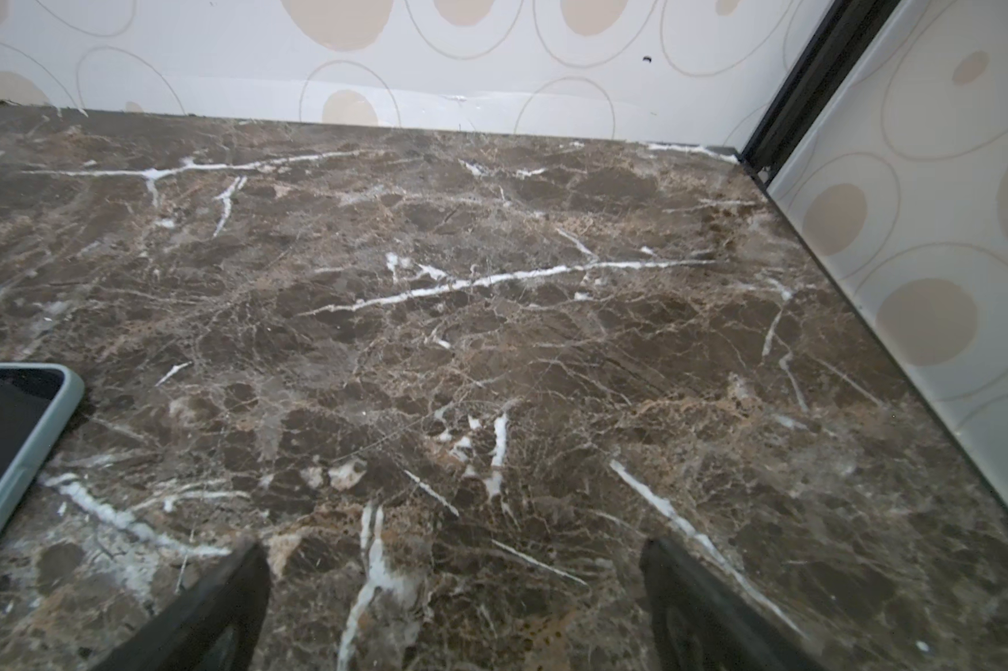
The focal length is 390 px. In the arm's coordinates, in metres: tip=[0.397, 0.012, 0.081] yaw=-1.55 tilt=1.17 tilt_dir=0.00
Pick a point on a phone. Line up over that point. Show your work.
Phone: pixel (2, 422)
Where the gripper would land: (449, 607)
Error right in the image ≈ -0.199 m
Error up in the image ≈ 0.059 m
Image right, in the arm's axes = (cos(yaw), sin(yaw)) = (cos(-1.55), sin(-1.55)) = (0.021, -1.000)
Image up, in the arm's axes = (-sin(yaw), cos(yaw)) = (1.000, 0.021)
Move = error right · image right + error up · image up = -0.199 · (0.021, -1.000) + 0.059 · (1.000, 0.021) = (0.055, 0.200) m
New position = tip + move = (0.397, 0.012) + (0.055, 0.200) = (0.452, 0.212) m
Distance to move = √(0.055² + 0.200²) = 0.207 m
Lined up already (within 0.02 m)? 0.207 ≥ 0.02, so no
